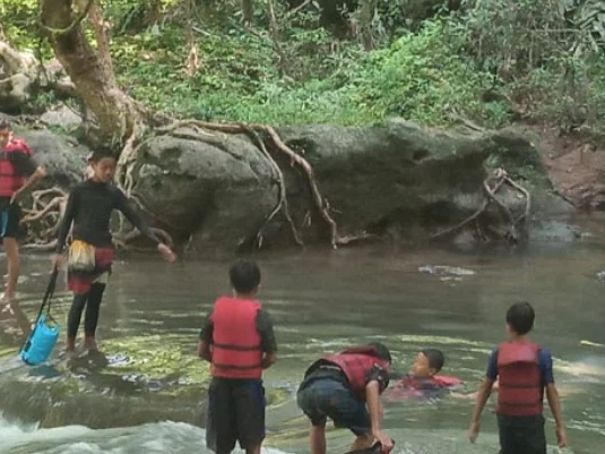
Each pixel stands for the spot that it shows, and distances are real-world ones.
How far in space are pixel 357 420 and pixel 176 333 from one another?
4.03m

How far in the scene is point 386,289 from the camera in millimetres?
12804

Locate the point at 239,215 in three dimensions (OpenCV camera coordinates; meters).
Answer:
(-0.83, -0.15, 14.39)

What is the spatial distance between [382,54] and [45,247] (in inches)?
349

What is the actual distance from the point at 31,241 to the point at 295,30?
10498 millimetres

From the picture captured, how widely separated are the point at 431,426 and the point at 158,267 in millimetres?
6284

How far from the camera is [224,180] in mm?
14061

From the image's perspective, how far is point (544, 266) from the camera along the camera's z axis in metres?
14.9

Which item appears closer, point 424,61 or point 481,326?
point 481,326

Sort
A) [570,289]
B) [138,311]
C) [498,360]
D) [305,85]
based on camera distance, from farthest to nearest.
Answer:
[305,85] > [570,289] > [138,311] > [498,360]

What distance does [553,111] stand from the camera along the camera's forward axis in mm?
22600

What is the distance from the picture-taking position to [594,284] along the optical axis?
1357cm

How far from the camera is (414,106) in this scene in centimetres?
1985

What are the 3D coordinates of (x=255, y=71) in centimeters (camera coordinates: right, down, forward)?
(-94, -306, 2182)

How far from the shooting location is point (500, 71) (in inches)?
931

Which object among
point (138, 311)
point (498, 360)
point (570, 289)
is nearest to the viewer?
point (498, 360)

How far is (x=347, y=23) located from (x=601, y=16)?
575 centimetres

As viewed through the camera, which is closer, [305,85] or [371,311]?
[371,311]

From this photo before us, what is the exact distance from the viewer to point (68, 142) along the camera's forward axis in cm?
1546

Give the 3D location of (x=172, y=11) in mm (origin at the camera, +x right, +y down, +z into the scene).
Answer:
(-2599, -4302, 21944)

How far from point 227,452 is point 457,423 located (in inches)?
101

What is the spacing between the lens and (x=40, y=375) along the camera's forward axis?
26.7 feet

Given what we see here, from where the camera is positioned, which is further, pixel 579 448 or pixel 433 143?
pixel 433 143
